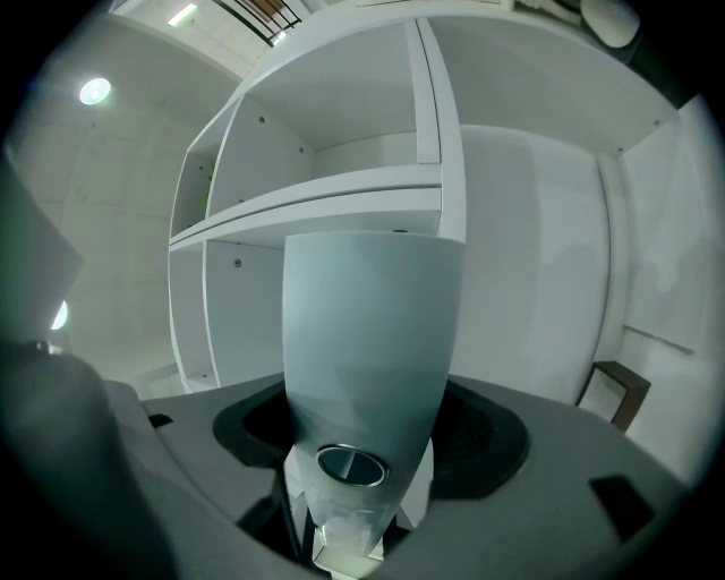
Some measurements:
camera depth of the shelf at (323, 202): 4.7 in.
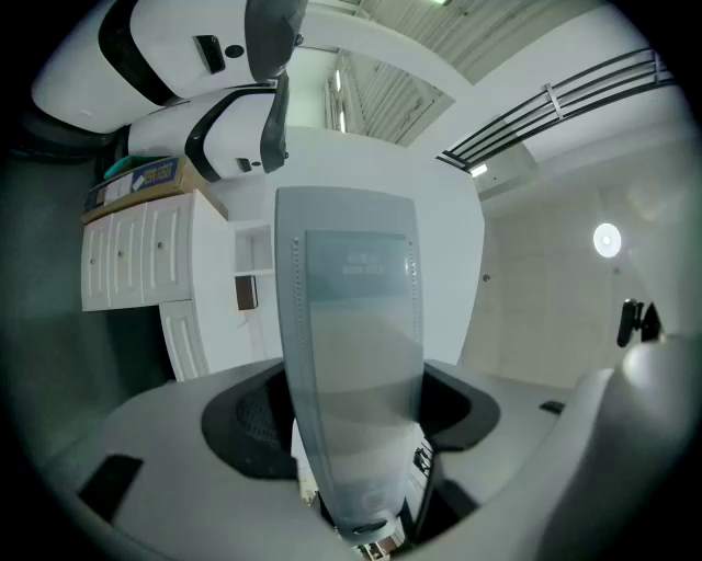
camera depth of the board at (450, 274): 65.2 in.
